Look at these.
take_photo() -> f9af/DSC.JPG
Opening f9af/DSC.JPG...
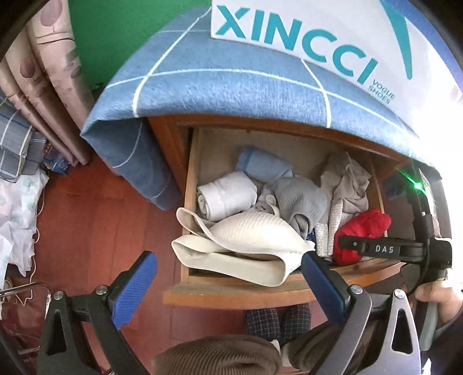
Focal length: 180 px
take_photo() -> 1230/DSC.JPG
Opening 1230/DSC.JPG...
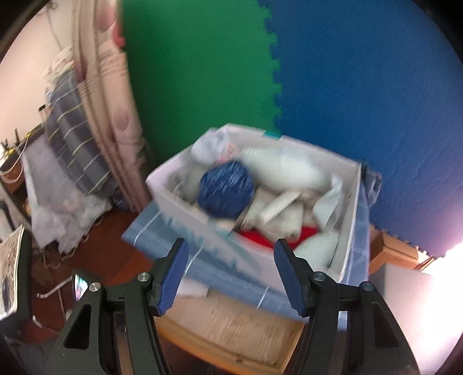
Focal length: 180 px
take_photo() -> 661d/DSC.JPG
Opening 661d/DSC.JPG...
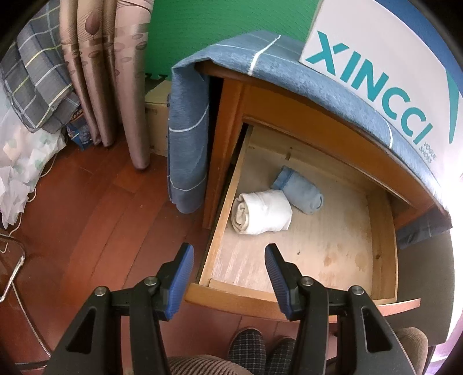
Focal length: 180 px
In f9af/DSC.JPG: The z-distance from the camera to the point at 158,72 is 11.2 cm.
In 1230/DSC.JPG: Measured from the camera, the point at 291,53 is 30.5 cm away.
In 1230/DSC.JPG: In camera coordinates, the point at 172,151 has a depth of 79.6 cm.
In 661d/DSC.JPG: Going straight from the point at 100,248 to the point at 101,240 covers 2.8 cm.
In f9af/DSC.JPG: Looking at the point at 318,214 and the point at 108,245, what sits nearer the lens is the point at 318,214.
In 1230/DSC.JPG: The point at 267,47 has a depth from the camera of 32.0 cm.
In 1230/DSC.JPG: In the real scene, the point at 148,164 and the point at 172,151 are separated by 17.5 cm, point to point.
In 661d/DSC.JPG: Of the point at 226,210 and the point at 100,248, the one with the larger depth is the point at 100,248.
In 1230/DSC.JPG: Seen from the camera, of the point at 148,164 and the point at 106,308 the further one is the point at 148,164.
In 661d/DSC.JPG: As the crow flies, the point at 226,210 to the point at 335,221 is 25.8 cm.
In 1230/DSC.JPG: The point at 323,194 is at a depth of 26.2 cm.
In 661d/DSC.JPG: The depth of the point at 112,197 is 55.2 cm.
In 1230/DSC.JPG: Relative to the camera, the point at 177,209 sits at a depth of 25.1 cm.
